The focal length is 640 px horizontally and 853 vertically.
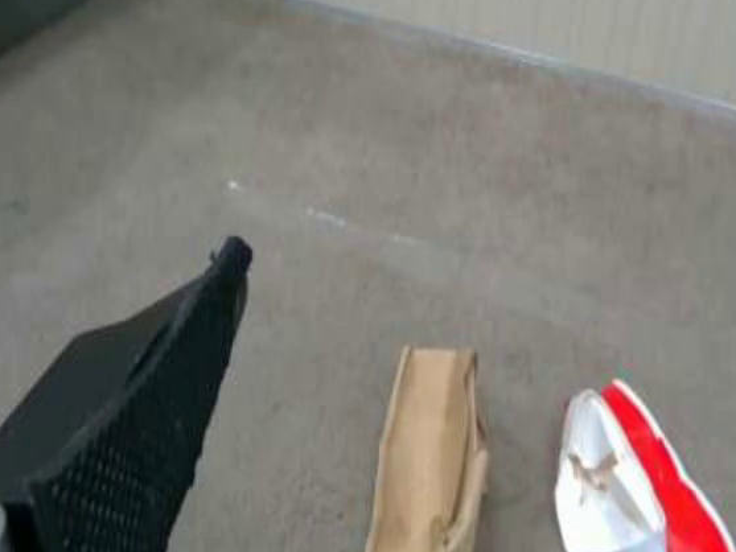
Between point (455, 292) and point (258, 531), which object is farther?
point (455, 292)

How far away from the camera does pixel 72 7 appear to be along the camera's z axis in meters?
1.03

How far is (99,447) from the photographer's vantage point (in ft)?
0.27

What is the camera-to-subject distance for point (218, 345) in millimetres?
114

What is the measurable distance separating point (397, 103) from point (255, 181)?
0.747 feet

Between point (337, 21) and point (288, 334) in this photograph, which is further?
point (337, 21)

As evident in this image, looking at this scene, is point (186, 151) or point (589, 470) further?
point (186, 151)

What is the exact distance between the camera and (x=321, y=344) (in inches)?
23.09

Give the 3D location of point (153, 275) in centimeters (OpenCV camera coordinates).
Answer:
(-19.7, 0.0, 65.1)

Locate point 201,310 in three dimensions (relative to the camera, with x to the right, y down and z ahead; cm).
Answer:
(-2.5, 0.4, 10.7)

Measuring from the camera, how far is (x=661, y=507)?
42.1 cm

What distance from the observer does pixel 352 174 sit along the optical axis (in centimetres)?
76.2

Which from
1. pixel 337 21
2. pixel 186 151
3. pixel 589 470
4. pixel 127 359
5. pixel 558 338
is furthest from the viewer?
pixel 337 21

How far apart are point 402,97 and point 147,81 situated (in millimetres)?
329

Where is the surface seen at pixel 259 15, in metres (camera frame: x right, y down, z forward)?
(-0.163, -0.303, 1.052)

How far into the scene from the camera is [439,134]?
2.720 feet

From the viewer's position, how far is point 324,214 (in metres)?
0.71

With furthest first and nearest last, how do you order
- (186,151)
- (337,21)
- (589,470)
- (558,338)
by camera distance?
1. (337,21)
2. (186,151)
3. (558,338)
4. (589,470)

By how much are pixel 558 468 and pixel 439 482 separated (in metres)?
0.12

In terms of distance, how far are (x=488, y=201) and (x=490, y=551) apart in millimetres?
357

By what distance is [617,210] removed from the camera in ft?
2.37

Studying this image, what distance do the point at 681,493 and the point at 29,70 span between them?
0.87 metres

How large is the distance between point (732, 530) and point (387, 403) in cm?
28.0
